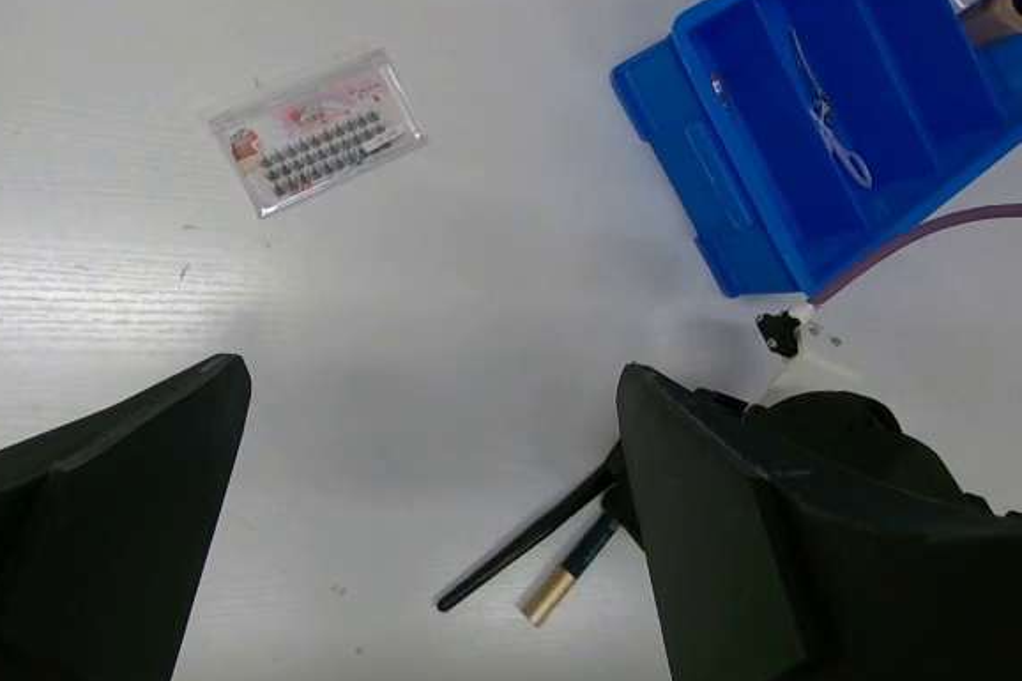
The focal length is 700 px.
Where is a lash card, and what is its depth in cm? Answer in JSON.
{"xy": [319, 131], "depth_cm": 42.7}
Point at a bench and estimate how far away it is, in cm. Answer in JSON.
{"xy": [103, 273], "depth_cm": 38.8}
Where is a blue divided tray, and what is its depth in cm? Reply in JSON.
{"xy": [695, 131], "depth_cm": 43.8}
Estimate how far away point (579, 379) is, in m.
0.47
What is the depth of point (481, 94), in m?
0.46
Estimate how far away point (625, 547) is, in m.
0.48
